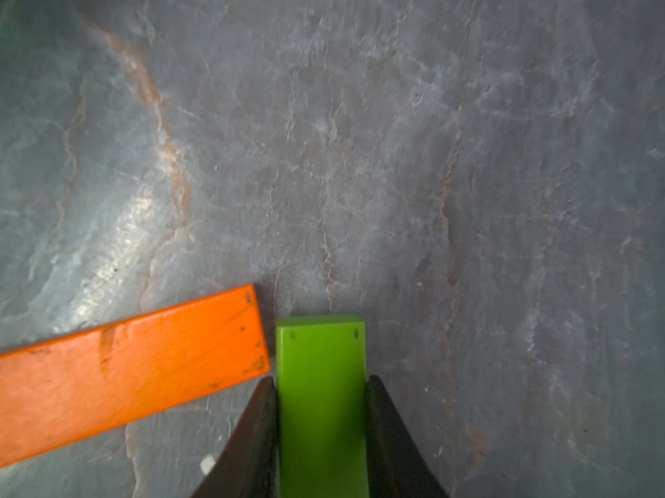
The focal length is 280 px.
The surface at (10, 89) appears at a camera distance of 9.3 cm.
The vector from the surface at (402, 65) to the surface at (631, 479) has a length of 22.5 cm.
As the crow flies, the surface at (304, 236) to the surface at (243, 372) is 5.2 cm.
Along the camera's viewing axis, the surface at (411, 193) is 13.0 cm out.
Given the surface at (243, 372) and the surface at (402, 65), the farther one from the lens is the surface at (402, 65).
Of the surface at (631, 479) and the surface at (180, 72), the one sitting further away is the surface at (631, 479).
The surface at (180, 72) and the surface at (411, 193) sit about 10.8 cm from each other.
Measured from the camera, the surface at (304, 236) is 11.6 cm away.
